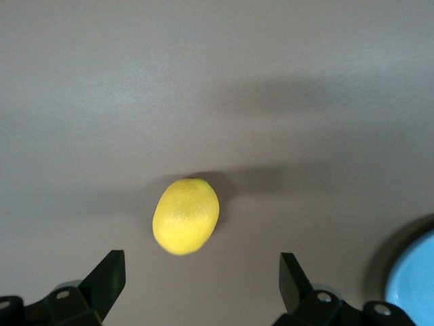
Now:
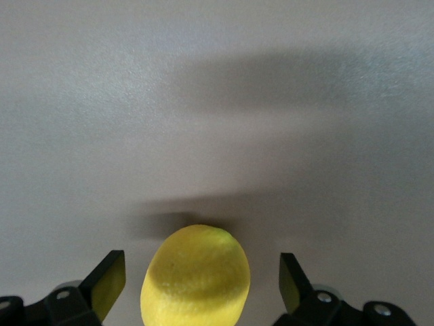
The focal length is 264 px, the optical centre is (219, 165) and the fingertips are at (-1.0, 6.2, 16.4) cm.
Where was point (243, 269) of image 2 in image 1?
[214, 200]
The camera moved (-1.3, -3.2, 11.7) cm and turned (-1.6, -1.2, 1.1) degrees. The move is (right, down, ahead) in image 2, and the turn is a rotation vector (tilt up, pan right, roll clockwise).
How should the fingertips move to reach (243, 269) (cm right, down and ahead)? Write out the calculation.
Match in image 1: (214, 200)
Lens distortion: small
Corrected for the turn = (214, 200) rotated by (1.6, 1.2, -1.1) degrees = (220, 193)
Shift in y = 193 - 269 = -76 px
Pixels from centre = 193 - 165 = 28 px
Depth = (focal length · move down - pixels from centre · move ahead) / shift = (264 · (-3.2) - 28 · 11.7) / (-76) = (-844.8 - 327.6) / (-76) = -1172.4 / (-76) = 15.4 cm
Right of the camera = (x - centre x) · depth / focal length = (243 - 219) · 15.4 / 264 = 1.4 cm
Down from the camera = (y - centre y) · depth / focal length = (269 - 165) · 15.4 / 264 = 6.1 cm
Offset = (right, down, depth) - fingertips = (1.4, 6.1, 15.4) - (-1.0, 6.2, 16.4) = (2.4, -0.1, -1.0) cm
Is that point where the fingertips would close? maybe
